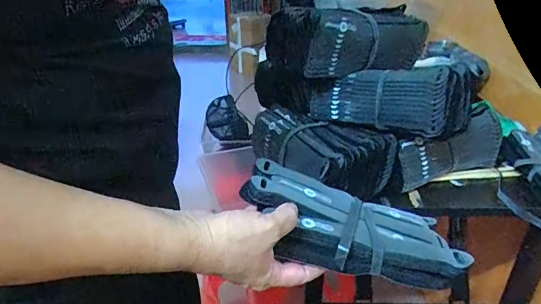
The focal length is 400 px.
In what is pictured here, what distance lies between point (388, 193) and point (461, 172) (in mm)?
138

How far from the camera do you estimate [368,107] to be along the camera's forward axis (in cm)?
56.4

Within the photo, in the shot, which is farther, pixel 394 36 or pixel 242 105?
pixel 242 105

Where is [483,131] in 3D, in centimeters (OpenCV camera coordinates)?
(32.7, -3.1, 61.3)

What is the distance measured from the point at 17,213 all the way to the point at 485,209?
22.09 inches

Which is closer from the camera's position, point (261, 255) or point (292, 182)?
point (261, 255)

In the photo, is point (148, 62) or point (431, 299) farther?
point (431, 299)

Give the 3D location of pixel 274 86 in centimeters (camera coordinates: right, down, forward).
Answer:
(0.8, -11.3, 69.0)

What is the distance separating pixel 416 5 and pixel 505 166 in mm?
764

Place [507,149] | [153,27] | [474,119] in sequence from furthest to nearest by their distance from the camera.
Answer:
[507,149]
[474,119]
[153,27]

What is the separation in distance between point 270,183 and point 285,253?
71mm

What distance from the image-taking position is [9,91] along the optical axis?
32.7cm

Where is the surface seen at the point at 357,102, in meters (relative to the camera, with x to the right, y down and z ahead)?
(0.125, -0.072, 0.577)

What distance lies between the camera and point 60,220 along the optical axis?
0.247m

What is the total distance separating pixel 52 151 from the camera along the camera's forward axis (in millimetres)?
418

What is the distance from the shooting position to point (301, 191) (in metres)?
0.409

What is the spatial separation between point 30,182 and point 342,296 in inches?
22.04

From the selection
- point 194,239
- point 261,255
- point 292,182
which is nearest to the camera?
point 194,239

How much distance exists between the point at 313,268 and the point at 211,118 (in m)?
1.067

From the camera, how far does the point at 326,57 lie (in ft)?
1.805

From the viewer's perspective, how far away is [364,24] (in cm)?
55.4

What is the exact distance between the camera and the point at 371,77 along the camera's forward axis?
56.1 cm

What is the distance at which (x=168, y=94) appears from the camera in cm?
45.7
